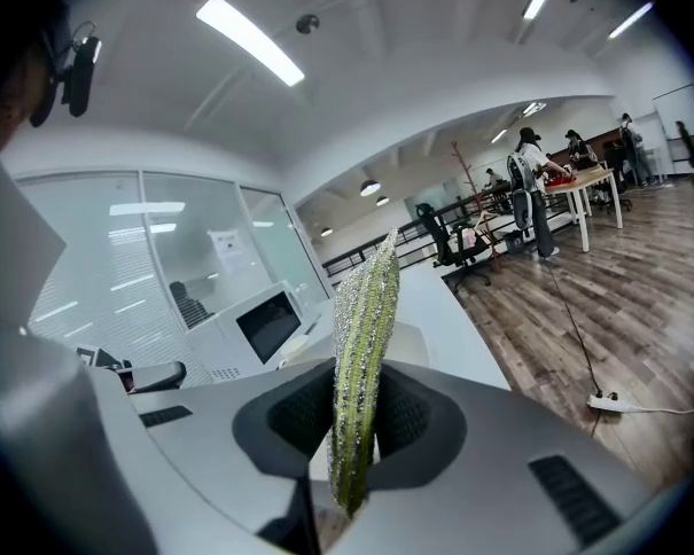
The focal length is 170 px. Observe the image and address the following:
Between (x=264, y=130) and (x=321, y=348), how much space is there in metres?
3.25

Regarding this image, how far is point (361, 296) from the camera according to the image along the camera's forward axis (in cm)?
8.1

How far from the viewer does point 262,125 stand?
1.98 m

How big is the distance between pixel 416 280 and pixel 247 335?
2.293 feet

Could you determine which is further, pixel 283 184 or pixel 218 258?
pixel 283 184

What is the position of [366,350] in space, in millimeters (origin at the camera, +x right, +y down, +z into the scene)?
(8, 32, 73)

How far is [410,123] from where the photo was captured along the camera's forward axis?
5.992ft

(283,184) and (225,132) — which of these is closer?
(225,132)

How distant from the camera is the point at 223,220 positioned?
1.44m

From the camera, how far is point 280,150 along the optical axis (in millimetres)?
2447

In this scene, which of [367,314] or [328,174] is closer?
[367,314]

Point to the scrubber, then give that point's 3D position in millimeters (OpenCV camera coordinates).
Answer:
(360, 367), at (6, 39, 71)

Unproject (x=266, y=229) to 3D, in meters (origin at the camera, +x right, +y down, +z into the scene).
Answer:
(-0.983, -0.574, 1.978)

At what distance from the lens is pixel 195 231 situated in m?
1.16

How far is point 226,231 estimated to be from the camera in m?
1.45

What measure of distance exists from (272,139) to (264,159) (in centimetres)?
60.0

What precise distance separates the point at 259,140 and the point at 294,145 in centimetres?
59.2

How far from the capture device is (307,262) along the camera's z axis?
2.59 meters
